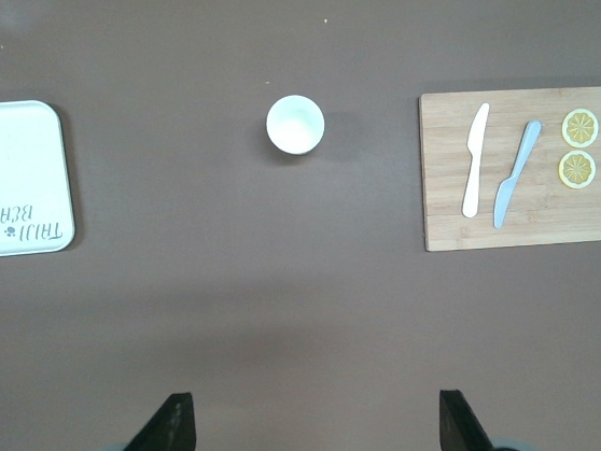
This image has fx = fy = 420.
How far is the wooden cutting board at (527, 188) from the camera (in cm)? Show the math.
True size ~ 23.6 cm
Opposite edges: (524, 89), (530, 243)
Apparent size = sqrt((530 - 524)**2 + (243 - 89)**2) = 154 px
Distance from the camera = focal length * true size / apparent size = 420 * 23.6 / 154 = 64.4 cm
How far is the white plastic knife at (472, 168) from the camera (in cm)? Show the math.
True size ~ 16.8 cm
Opposite edges: (467, 216), (480, 106)
Apparent size = sqrt((480 - 467)**2 + (216 - 106)**2) = 111 px
Distance from the camera = focal length * true size / apparent size = 420 * 16.8 / 111 = 63.6 cm
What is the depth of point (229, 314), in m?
0.646
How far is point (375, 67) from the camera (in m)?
0.632
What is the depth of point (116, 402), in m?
0.645
